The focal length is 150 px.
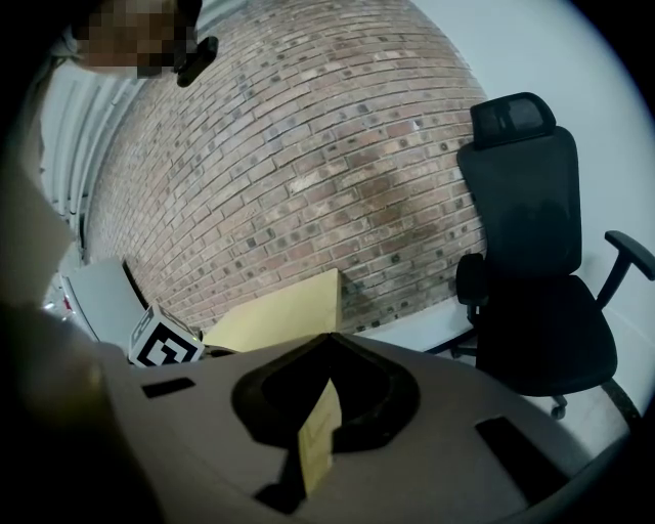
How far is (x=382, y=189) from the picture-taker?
532 mm

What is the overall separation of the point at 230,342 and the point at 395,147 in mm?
878

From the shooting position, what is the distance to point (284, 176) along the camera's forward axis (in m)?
0.53

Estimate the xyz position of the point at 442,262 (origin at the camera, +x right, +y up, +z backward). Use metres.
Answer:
(0.511, -0.028, -0.604)

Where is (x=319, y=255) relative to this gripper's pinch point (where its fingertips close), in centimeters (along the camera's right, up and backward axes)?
(-3.2, 5.7, -51.7)

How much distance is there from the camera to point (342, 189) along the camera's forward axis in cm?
54.1

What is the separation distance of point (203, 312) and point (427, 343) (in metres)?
1.32

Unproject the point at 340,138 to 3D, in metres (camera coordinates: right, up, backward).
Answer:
(0.039, 0.428, -0.481)

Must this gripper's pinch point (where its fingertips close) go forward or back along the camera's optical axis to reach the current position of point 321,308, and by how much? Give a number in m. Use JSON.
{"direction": "forward", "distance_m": 0.282}

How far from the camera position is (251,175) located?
53.3 cm

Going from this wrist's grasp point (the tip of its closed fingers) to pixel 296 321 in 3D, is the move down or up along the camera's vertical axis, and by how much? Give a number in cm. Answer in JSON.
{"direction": "down", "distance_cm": 11.8}

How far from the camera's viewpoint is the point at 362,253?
0.61 metres

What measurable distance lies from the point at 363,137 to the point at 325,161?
167 mm

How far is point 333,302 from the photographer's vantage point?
0.39m

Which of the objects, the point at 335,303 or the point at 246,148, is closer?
the point at 335,303

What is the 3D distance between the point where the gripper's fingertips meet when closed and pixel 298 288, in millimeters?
513

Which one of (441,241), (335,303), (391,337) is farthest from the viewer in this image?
(391,337)

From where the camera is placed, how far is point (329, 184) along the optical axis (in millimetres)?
537

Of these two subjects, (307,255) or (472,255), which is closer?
(472,255)

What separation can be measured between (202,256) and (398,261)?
942 mm

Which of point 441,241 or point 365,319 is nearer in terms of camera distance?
point 441,241

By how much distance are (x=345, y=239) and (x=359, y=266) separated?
12.8 cm

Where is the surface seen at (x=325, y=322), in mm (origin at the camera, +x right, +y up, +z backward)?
(-8, -149, -327)

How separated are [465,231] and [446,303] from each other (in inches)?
14.45

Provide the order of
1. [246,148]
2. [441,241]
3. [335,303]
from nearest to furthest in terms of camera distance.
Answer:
[335,303] → [246,148] → [441,241]

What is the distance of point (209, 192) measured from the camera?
556mm

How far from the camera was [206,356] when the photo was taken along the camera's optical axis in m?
0.16
